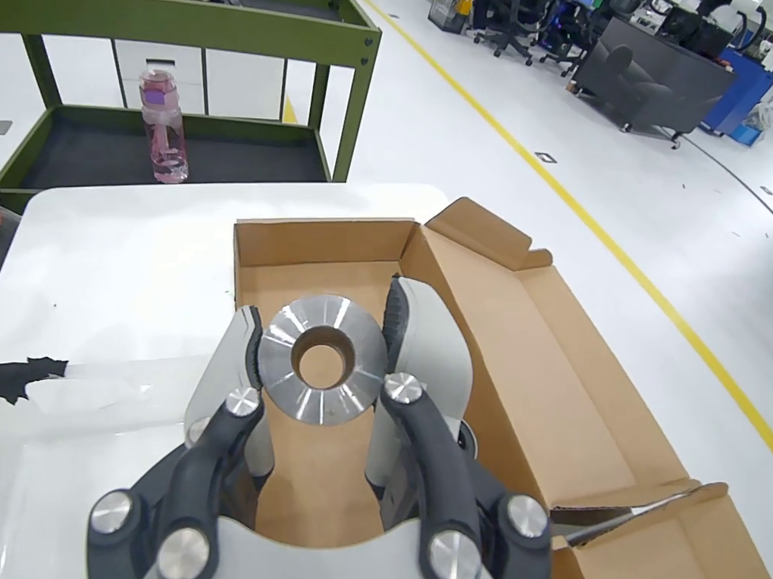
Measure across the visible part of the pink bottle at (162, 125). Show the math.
Actual size ≈ 7.6 cm
Edges: (146, 128), (182, 123)
Size in the image = √((182 − 146)² + (128 − 123)²) = 36 px
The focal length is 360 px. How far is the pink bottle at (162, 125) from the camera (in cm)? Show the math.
Depth = focal length × actual size ÷ size in the image = 360 × 7.6 ÷ 36 = 76.0 cm
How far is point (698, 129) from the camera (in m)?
3.458
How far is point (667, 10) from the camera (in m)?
2.716
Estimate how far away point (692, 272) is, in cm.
170.9
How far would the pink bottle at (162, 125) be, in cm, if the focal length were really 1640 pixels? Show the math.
Depth = focal length × actual size ÷ size in the image = 1640 × 7.6 ÷ 36 = 346.2 cm
